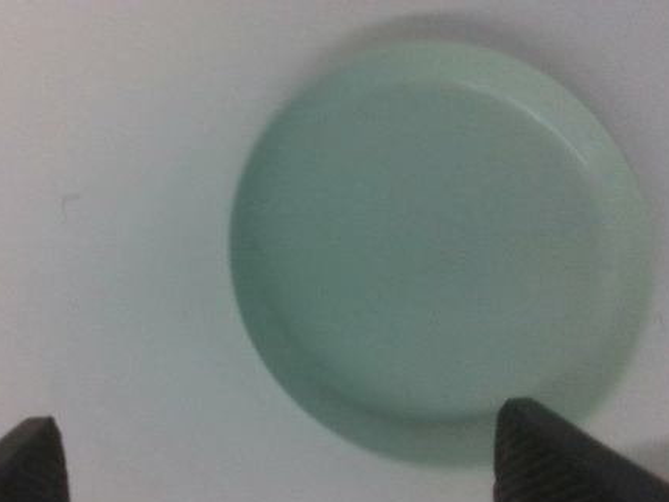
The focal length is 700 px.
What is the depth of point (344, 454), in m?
0.311
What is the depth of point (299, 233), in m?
0.326
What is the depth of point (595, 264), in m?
0.326
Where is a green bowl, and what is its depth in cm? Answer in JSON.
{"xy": [444, 240], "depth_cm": 32.7}
